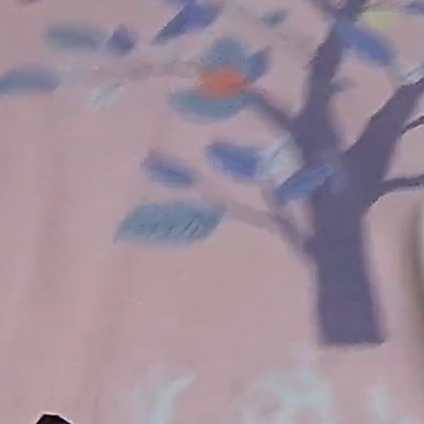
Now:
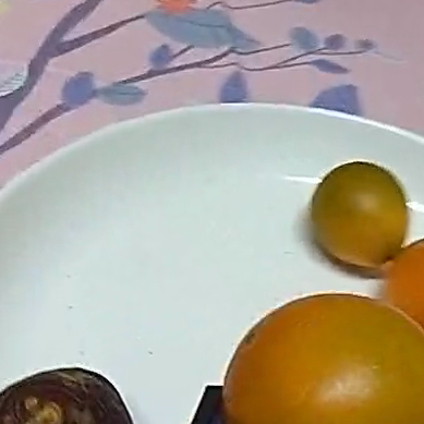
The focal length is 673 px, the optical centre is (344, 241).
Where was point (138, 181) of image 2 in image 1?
out of view
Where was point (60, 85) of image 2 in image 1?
out of view
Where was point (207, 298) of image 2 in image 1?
out of view
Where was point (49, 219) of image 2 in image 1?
out of view
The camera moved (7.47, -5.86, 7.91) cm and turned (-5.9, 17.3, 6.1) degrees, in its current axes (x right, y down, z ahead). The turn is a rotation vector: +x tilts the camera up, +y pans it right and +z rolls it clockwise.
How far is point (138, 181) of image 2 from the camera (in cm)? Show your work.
Same point in image 1: out of view, so can't triangulate
Estimated depth ≈ 24.3 cm
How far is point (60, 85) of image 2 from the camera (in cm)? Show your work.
Same point in image 1: out of view, so can't triangulate
Estimated depth ≈ 30.1 cm
